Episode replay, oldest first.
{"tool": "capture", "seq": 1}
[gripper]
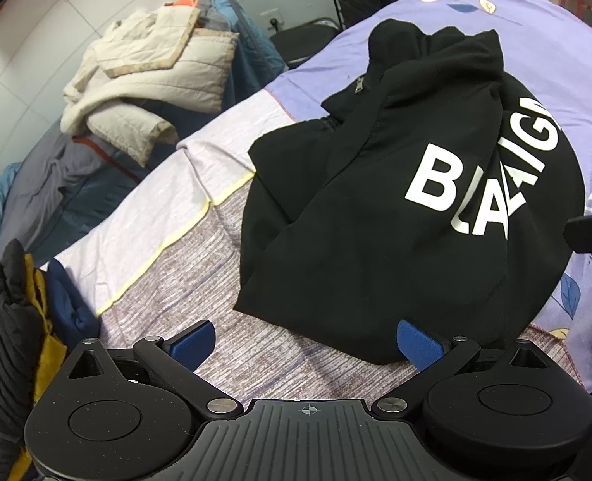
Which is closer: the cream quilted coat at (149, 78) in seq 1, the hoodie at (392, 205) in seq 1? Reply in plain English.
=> Of the cream quilted coat at (149, 78) in seq 1 and the hoodie at (392, 205) in seq 1, nearest the camera position is the hoodie.
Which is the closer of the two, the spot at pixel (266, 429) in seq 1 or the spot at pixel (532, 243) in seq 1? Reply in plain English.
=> Comparing how far the spot at pixel (266, 429) in seq 1 and the spot at pixel (532, 243) in seq 1 are from the camera, the nearer is the spot at pixel (266, 429) in seq 1.
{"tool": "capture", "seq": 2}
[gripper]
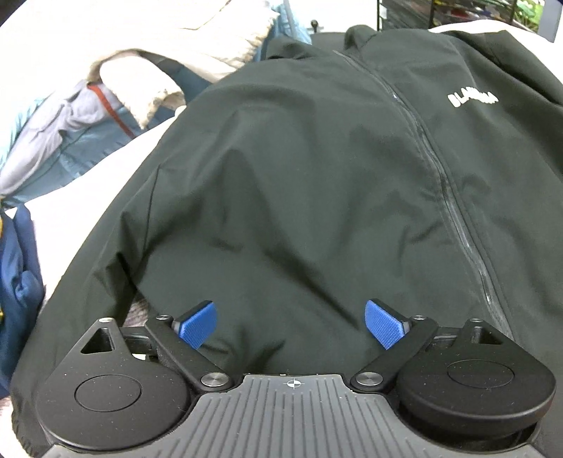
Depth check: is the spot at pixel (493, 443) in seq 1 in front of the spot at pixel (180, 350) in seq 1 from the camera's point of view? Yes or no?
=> yes
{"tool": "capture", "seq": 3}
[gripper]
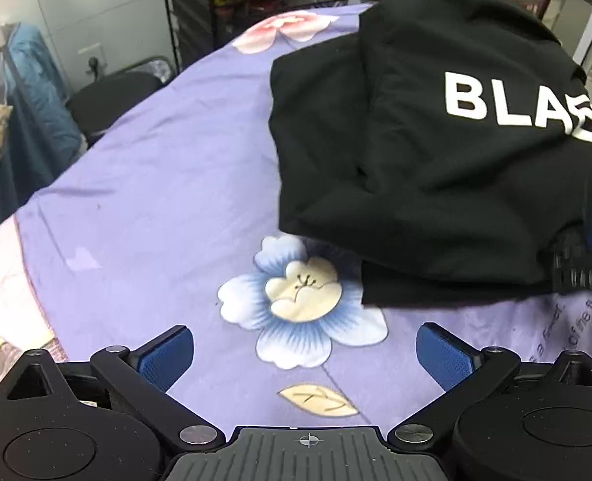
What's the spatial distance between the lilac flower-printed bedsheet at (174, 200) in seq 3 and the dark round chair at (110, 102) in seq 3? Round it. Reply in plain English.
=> The distance of the lilac flower-printed bedsheet at (174, 200) in seq 3 from the dark round chair at (110, 102) in seq 3 is about 69 centimeters.
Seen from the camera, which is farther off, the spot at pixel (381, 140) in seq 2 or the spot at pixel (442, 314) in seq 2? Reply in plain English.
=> As for the spot at pixel (381, 140) in seq 2 and the spot at pixel (442, 314) in seq 2, the farther away is the spot at pixel (381, 140) in seq 2.
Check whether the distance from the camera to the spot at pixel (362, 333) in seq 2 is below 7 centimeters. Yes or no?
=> no
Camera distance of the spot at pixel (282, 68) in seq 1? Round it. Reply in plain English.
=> The distance from the camera to the spot at pixel (282, 68) in seq 1 is 77 centimeters.
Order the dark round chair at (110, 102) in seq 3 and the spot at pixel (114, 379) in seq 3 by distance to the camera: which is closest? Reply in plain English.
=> The dark round chair at (110, 102) in seq 3 and the spot at pixel (114, 379) in seq 3 differ in depth, and the closer of them is the spot at pixel (114, 379) in seq 3.
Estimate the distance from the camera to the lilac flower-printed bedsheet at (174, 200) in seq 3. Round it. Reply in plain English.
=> The lilac flower-printed bedsheet at (174, 200) in seq 3 appears at a camera distance of 38 centimeters.
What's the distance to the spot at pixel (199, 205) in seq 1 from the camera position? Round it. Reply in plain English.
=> Along the camera's viewing axis, the spot at pixel (199, 205) in seq 1 is 41 centimeters out.
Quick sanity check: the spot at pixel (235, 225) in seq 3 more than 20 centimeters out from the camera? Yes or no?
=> yes
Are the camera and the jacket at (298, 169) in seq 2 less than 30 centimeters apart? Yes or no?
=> yes
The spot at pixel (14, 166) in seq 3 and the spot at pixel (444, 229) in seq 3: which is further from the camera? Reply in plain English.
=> Of the spot at pixel (14, 166) in seq 3 and the spot at pixel (444, 229) in seq 3, the one farther from the camera is the spot at pixel (14, 166) in seq 3.
